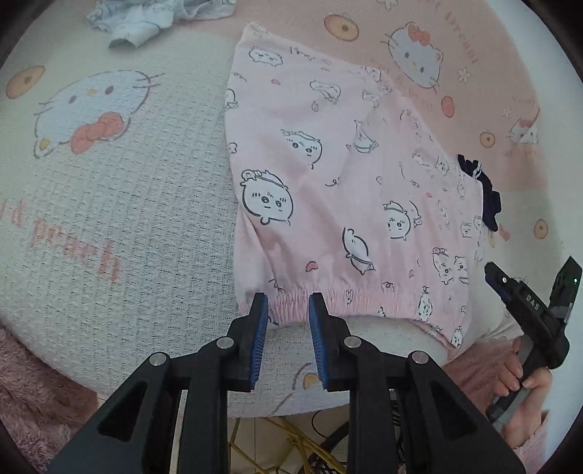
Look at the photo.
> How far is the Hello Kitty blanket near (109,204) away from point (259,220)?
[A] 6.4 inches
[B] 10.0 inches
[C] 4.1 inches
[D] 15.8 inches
C
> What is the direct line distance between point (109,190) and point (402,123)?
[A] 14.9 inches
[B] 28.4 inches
A
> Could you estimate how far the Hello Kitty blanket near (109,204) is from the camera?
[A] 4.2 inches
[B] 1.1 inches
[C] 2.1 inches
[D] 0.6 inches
A
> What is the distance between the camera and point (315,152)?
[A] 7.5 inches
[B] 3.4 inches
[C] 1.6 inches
A
